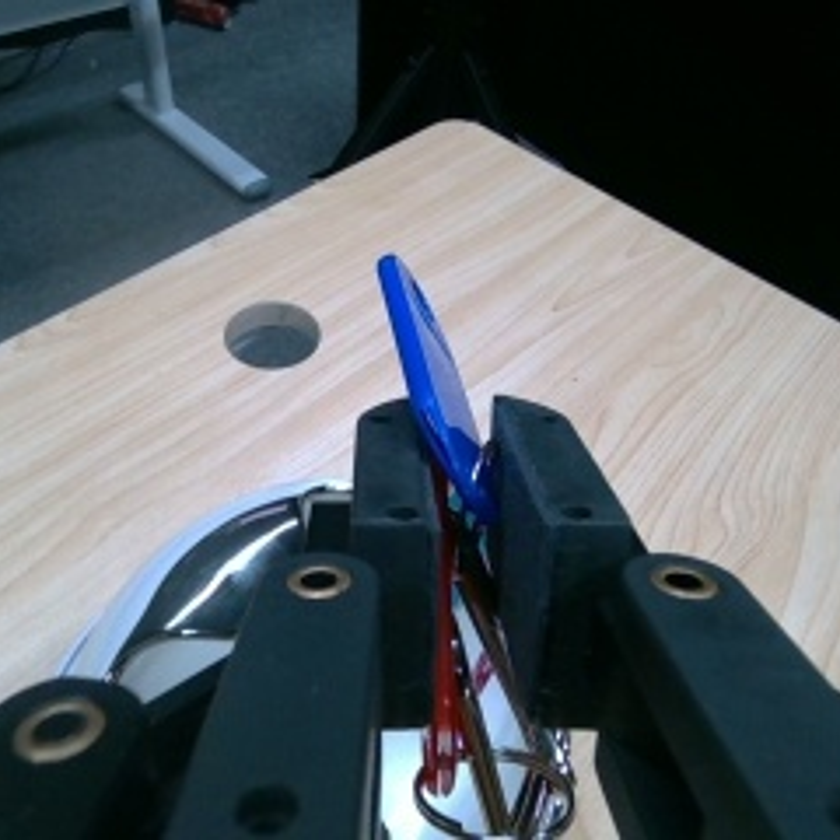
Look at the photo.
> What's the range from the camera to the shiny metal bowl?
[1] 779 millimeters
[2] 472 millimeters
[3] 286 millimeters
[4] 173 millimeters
4
